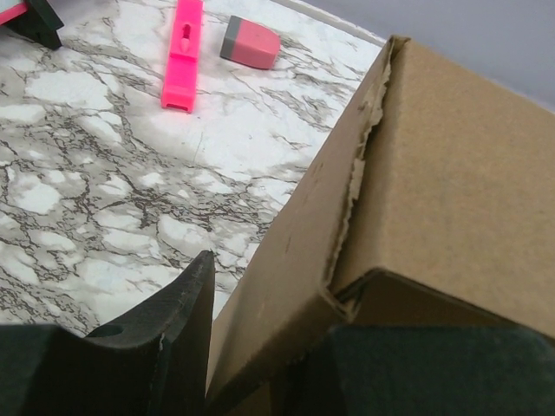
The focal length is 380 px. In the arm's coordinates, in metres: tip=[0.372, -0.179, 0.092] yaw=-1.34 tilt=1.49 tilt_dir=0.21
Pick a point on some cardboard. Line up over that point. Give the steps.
Cardboard: at (446, 225)
Spot straight below the gripper: (200, 324)
Error right in the picture ~ 0.008 m
Error up in the picture ~ -0.039 m, after correcting for the viewing angle (in raw pixels, the point is above the landing spot)
Picture right, in the arm's axes = (cos(yaw), sin(yaw)) = (cos(-1.34), sin(-1.34)) = (0.229, -0.973)
Picture up, in the arm's axes = (-sin(yaw), cos(yaw)) = (0.973, 0.229)
Move = error right * picture right + error up * picture up = 0.008 * (0.229, -0.973) + (-0.039) * (0.973, 0.229) = (-0.036, -0.017) m
Target = tip + move = (0.372, -0.179) + (-0.036, -0.017) = (0.336, -0.196) m
Length of the move = sqrt((-0.036)**2 + (-0.017)**2) = 0.040 m
Already lined up (within 0.02 m)? 0.040 >= 0.02, so no
